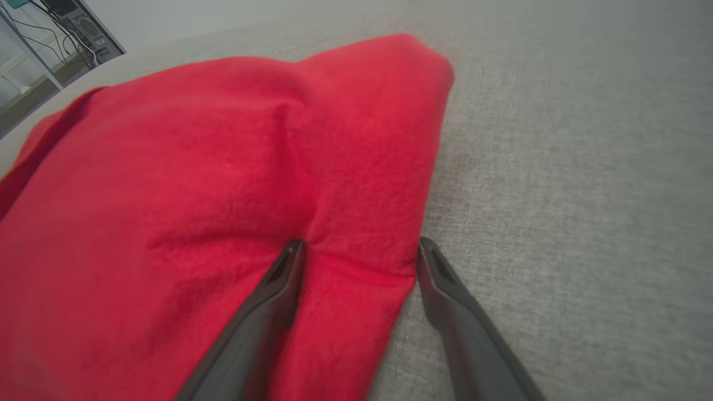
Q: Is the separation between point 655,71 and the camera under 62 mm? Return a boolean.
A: False
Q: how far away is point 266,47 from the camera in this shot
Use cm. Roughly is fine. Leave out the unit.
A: 25
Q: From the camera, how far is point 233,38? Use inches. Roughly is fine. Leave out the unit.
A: 12
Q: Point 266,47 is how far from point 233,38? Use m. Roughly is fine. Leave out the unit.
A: 0.09
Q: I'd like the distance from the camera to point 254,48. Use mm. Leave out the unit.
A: 255
